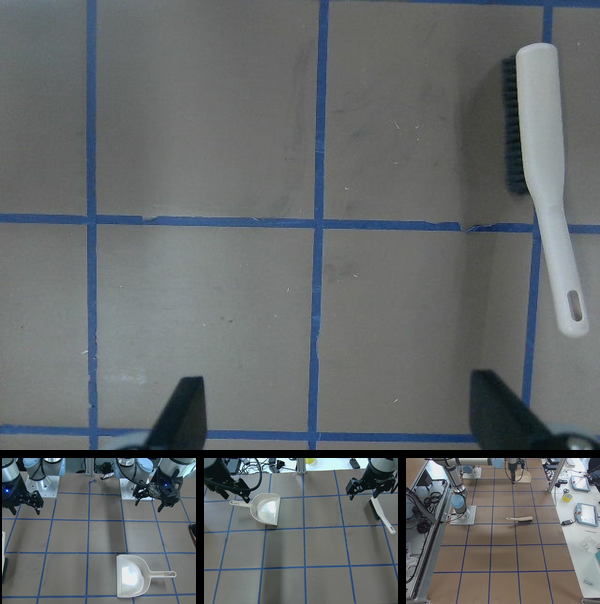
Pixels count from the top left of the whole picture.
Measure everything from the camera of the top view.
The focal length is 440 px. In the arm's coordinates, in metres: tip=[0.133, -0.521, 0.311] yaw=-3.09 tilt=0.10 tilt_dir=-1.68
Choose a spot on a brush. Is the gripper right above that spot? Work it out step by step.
Brush: at (544, 168)
Where the gripper would land: (311, 277)
Gap right in the image: about 0.222 m
Gap up in the image: about 0.106 m
Image right, in the arm's axes = (cos(yaw), sin(yaw)) = (cos(-3.09), sin(-3.09)) = (-0.999, -0.052)
Image up, in the arm's axes = (-sin(yaw), cos(yaw)) = (0.052, -0.999)
Move = gap right * image right + gap up * image up = 0.222 * (-0.999, -0.052) + 0.106 * (0.052, -0.999) = (-0.216, -0.117) m
New position = tip + move = (0.133, -0.521) + (-0.216, -0.117) = (-0.083, -0.638) m
Distance to move = sqrt((-0.216)^2 + (-0.117)^2) = 0.246 m
Lined up (within 0.02 m)? 0.246 >= 0.02, so no
